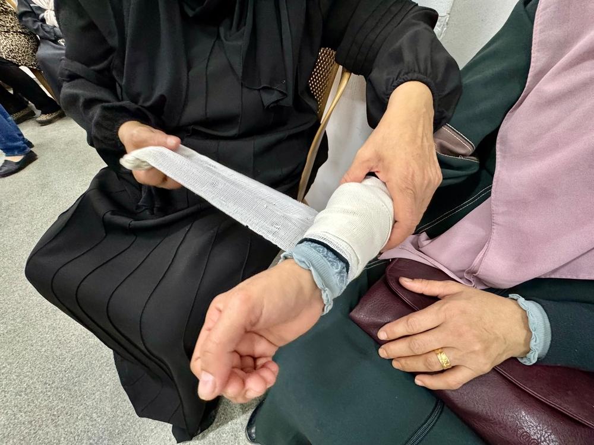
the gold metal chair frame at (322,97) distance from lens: 28.7 inches
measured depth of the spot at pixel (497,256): 19.7 inches
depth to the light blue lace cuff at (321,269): 14.8 inches
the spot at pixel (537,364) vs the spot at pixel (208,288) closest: the spot at pixel (537,364)
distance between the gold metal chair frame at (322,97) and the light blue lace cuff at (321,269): 18.7 inches
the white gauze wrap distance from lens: 19.3 inches
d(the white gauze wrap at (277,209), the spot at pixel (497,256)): 12.7 inches
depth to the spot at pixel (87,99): 22.9 inches
